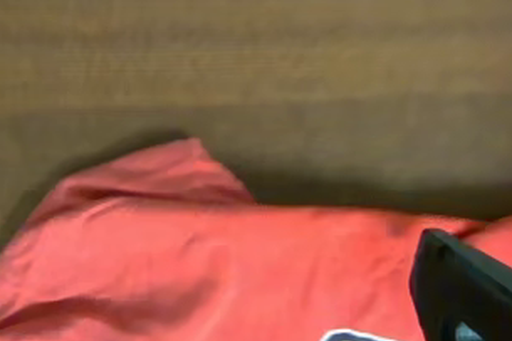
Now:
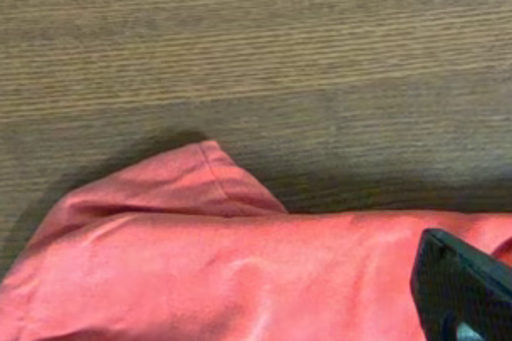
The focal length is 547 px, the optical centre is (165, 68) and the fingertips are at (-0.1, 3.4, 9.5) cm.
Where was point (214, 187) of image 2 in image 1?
[195, 178]
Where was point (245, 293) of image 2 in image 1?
[218, 271]
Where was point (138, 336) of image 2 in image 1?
[121, 305]
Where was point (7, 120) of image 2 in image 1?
[14, 111]
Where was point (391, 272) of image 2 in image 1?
[344, 260]
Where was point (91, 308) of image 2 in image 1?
[80, 278]
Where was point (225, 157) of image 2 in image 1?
[206, 153]
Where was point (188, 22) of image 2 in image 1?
[180, 36]
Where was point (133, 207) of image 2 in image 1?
[123, 191]
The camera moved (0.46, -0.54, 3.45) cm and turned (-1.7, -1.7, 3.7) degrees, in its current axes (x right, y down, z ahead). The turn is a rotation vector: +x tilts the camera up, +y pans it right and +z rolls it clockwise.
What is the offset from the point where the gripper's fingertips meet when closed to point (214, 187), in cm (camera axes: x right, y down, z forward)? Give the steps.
Match in image 1: (195, 178)
Lens distortion: small
Without the rotation = (195, 178) rotated by (1.7, 1.7, -3.7) degrees = (218, 159)
Shift in y = 159 - 187 = -28 px
Pixels from centre = 159 - 68 = 91 px
Depth = (focal length · move down - pixels from centre · move ahead) / shift = (547 · (-0.54) - 91 · 3.45) / (-28) = (-295.38 - 313.95) / (-28) = -609.33 / (-28) = 21.8 cm
Right of the camera = (x - centre x) · depth / focal length = (214 - 165) · 21.8 / 547 = 2.0 cm
Down from the camera = (y - centre y) · depth / focal length = (187 - 68) · 21.8 / 547 = 4.7 cm
From the fingertips = (right, down, depth) - fingertips = (2.0, 4.7, 21.8) - (-0.1, 3.4, 9.5) = (2.1, 1.3, 12.3) cm
Between the fingers? no
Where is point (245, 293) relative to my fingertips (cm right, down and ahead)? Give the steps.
Match in image 1: (218, 271)
Lens distortion: small
Without the rotation = (218, 271) rotated by (1.7, 1.7, -3.7) degrees = (246, 249)
Shift in y = 249 - 293 = -44 px
Pixels from centre = 249 - 68 = 181 px
Depth = (focal length · move down - pixels from centre · move ahead) / shift = (547 · (-0.54) - 181 · 3.45) / (-44) = (-295.38 - 624.45) / (-44) = -919.83 / (-44) = 20.9 cm
Right of the camera = (x - centre x) · depth / focal length = (245 - 165) · 20.9 / 547 = 3.1 cm
Down from the camera = (y - centre y) · depth / focal length = (293 - 68) · 20.9 / 547 = 8.6 cm
From the fingertips = (right, down, depth) - fingertips = (3.1, 8.6, 20.9) - (-0.1, 3.4, 9.5) = (3.2, 5.2, 11.4) cm
Between the fingers? no
